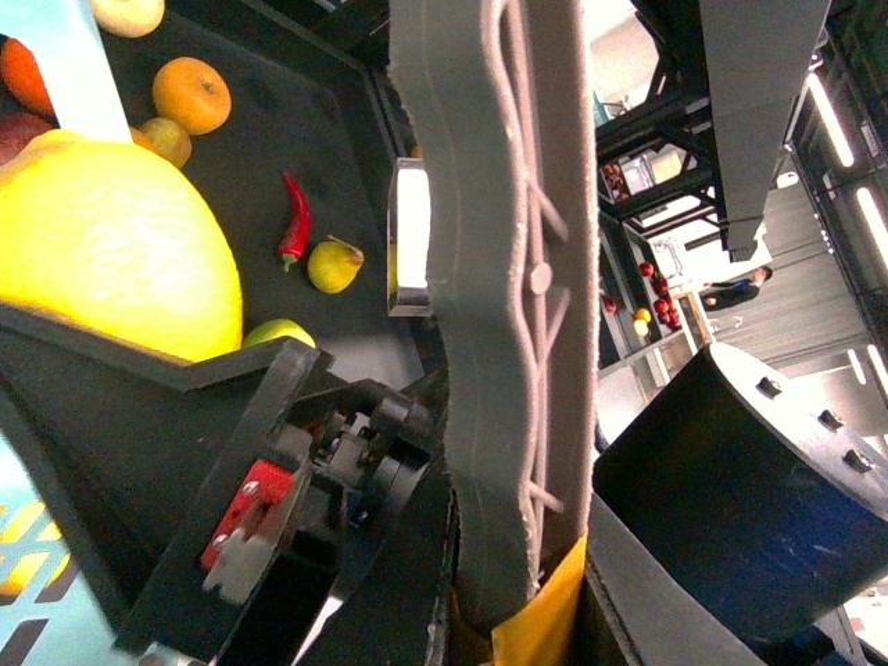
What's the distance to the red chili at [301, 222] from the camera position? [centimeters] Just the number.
75
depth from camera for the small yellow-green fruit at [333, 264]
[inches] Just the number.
29
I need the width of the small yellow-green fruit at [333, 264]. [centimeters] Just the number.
7
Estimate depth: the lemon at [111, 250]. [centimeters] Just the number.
12
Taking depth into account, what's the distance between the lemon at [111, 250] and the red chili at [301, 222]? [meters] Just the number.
0.66
